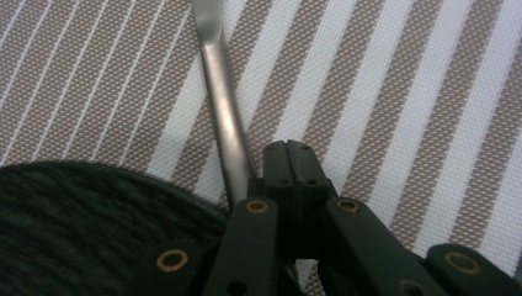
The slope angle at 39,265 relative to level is 8°.
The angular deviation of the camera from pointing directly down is 6°.
